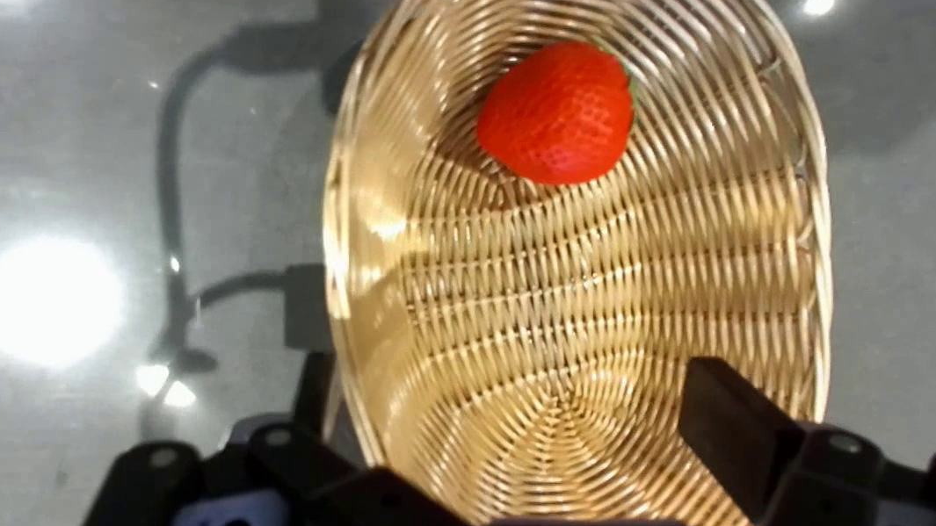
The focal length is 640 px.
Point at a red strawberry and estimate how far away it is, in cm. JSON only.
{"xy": [555, 116], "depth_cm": 19.3}
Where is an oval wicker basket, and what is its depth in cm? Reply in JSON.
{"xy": [528, 299], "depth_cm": 24.4}
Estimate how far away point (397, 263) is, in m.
0.223
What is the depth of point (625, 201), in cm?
24.3
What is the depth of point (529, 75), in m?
0.197
